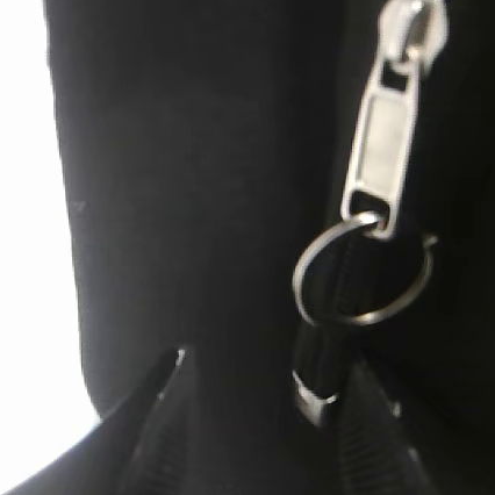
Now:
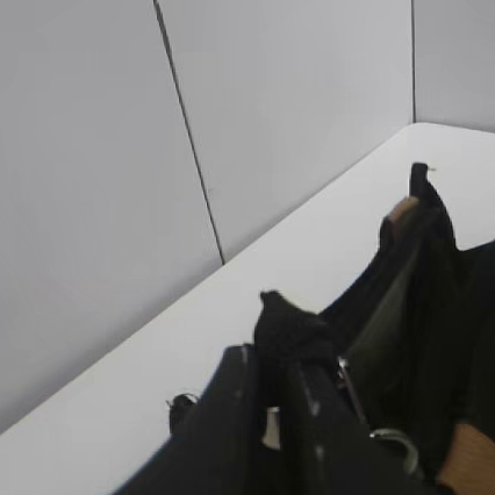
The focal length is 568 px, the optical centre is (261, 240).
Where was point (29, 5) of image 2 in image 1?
out of view
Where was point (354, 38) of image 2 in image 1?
out of view
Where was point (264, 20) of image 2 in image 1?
out of view
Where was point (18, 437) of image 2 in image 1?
out of view
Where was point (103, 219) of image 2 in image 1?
out of view
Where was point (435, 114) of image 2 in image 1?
out of view
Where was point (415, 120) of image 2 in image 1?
out of view
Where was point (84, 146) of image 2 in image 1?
out of view
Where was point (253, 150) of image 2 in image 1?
out of view
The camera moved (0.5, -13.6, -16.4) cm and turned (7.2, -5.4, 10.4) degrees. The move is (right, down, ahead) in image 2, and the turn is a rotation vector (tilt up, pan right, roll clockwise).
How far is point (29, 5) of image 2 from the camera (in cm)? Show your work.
Match in image 1: out of view, so can't triangulate
Depth: about 42.4 cm
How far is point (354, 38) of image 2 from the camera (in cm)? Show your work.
Match in image 1: out of view, so can't triangulate
Depth: about 71.3 cm
